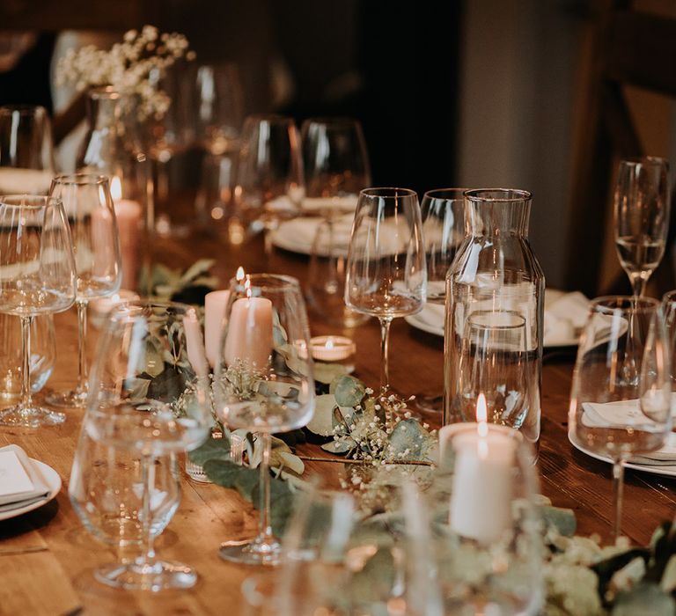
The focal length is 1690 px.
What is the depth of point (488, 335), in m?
1.727
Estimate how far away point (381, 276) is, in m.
1.825
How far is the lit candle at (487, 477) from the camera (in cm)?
138.3
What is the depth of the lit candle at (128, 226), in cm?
229.0
